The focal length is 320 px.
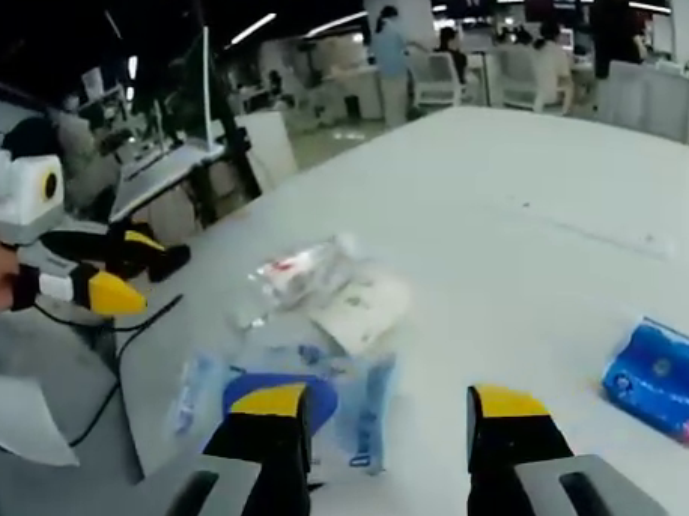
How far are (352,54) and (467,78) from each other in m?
2.63

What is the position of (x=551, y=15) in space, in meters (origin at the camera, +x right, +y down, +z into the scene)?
(1.898, -2.324, 1.878)

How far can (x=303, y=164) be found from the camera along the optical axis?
10.629ft

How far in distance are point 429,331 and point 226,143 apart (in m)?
0.64

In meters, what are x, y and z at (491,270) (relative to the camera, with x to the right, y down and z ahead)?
(0.165, 0.015, 0.334)

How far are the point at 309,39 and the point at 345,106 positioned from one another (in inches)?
57.60

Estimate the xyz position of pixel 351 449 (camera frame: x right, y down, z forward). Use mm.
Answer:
(1, 121, 176)

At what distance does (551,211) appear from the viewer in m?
0.39

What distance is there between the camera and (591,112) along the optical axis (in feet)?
6.34

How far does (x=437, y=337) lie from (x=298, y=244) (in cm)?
27.5

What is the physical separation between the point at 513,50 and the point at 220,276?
2753 millimetres

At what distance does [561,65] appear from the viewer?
1.76 meters

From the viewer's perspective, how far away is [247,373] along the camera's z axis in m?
0.27

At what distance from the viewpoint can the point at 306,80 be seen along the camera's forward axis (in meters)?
4.74

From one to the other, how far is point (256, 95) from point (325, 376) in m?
5.43

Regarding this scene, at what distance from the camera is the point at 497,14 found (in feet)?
7.34

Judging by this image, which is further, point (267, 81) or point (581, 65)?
point (267, 81)

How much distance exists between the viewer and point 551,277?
11.60 inches

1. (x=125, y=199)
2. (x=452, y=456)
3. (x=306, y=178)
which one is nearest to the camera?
(x=452, y=456)

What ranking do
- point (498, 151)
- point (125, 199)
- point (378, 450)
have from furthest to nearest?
point (498, 151) → point (125, 199) → point (378, 450)

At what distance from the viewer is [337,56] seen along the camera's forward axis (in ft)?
14.64

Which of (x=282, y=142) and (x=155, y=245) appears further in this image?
(x=282, y=142)

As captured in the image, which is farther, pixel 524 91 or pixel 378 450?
pixel 524 91
